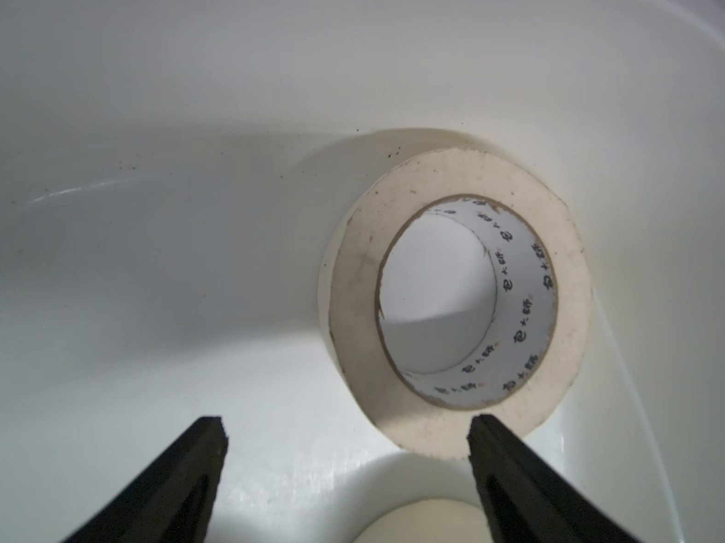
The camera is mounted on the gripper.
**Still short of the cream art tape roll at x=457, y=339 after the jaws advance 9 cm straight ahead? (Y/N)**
N

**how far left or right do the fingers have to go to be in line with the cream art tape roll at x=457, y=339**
right by 5.7 cm

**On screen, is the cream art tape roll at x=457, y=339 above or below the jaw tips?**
above

